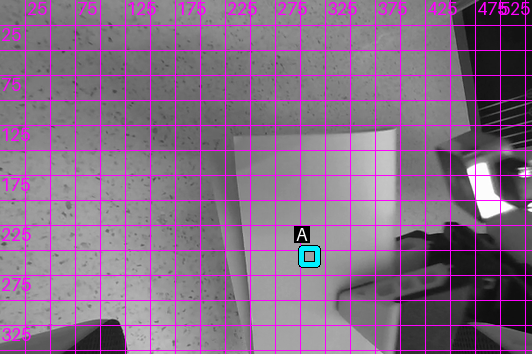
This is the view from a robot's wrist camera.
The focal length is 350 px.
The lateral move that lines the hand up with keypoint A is 1.2 cm to the right.
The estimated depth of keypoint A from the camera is 19.0 cm.
